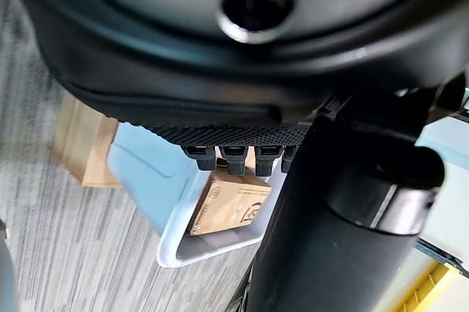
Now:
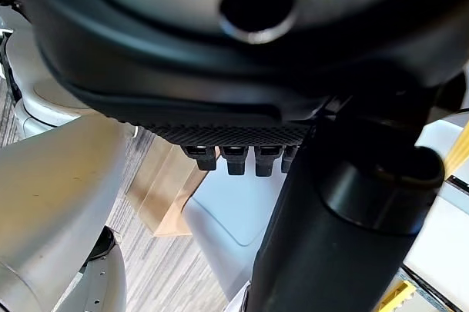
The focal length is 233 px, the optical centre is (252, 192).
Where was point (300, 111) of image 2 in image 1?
on the gripper
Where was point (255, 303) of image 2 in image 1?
on the gripper
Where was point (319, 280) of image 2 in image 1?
on the gripper
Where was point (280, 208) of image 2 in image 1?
on the gripper
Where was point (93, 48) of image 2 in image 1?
on the gripper
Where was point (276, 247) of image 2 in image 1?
on the gripper
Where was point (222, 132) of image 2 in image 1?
on the gripper
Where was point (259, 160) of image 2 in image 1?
on the gripper
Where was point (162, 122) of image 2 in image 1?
on the gripper
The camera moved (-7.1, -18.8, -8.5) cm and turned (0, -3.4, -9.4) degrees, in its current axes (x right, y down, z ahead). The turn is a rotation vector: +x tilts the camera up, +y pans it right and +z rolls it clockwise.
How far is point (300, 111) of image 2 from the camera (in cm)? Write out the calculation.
Same point in image 1: it moves with the camera, so can't triangulate
Depth by eye ≈ 5.8 cm
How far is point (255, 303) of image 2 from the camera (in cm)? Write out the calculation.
Same point in image 1: it moves with the camera, so can't triangulate
Depth by eye ≈ 7.7 cm
